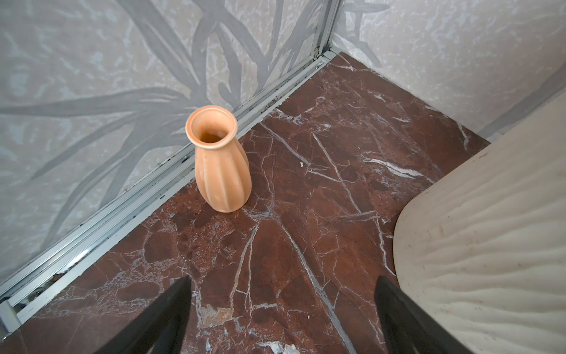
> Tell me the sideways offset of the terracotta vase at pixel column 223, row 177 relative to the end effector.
left: 5.1 cm
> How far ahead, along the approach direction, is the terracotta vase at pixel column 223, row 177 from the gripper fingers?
10.0 cm
